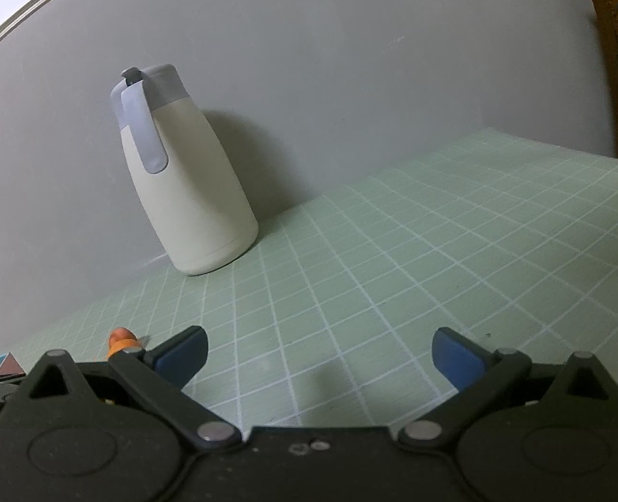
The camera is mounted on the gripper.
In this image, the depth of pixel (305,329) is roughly 258mm.
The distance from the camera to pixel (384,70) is 496mm.
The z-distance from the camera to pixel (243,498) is 42mm.
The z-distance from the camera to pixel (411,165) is 512mm.
